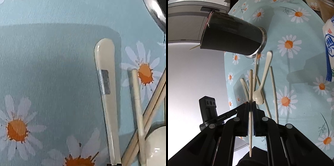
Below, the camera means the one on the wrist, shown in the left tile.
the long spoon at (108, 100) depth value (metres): 0.14
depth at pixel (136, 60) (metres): 0.16
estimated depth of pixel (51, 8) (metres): 0.13
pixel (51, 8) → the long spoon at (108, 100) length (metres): 0.08
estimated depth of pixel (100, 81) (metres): 0.14
